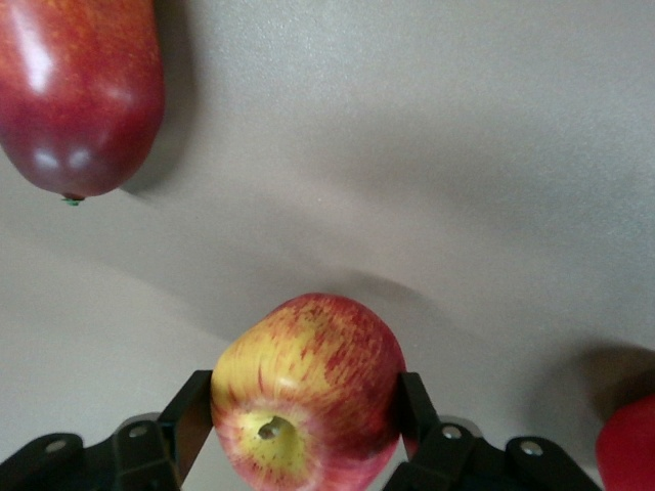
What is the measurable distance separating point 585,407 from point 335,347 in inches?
6.39

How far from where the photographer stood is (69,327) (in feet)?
0.809

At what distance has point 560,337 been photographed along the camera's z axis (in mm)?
196

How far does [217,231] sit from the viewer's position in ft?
0.681

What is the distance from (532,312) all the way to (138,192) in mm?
210

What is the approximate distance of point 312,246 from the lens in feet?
0.661

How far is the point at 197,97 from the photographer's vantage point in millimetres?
185

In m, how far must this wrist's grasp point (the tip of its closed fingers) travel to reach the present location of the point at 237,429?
0.040

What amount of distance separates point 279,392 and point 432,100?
0.132 m

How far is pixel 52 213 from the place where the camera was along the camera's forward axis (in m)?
0.220

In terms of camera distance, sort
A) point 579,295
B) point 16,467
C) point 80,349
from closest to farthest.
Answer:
point 16,467
point 579,295
point 80,349

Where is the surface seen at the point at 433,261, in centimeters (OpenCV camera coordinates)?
(5.0, 0.6, 19.4)

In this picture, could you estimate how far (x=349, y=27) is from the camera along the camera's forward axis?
0.165 metres

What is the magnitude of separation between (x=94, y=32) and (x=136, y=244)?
112 mm

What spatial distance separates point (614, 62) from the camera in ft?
0.505

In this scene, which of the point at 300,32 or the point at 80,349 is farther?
the point at 80,349

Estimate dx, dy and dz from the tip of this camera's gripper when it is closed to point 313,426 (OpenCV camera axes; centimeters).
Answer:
(0.5, -0.9, -4.4)

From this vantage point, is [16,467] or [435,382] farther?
[435,382]

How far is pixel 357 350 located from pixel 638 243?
140 mm

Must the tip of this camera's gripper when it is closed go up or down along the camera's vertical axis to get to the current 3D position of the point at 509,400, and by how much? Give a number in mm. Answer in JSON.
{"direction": "down", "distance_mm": 20}

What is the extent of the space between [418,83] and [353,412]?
0.436 feet

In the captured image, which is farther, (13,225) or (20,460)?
(13,225)

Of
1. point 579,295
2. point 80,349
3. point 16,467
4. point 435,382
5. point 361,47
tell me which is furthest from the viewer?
point 80,349

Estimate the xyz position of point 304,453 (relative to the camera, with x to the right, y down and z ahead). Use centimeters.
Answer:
(-0.8, 6.4, 12.4)

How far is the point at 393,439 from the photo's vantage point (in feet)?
0.434

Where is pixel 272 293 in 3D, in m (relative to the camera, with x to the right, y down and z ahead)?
(-0.031, 0.023, 0.215)

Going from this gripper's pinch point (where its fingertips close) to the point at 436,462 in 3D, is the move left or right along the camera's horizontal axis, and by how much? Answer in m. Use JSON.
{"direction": "right", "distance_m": 0.036}
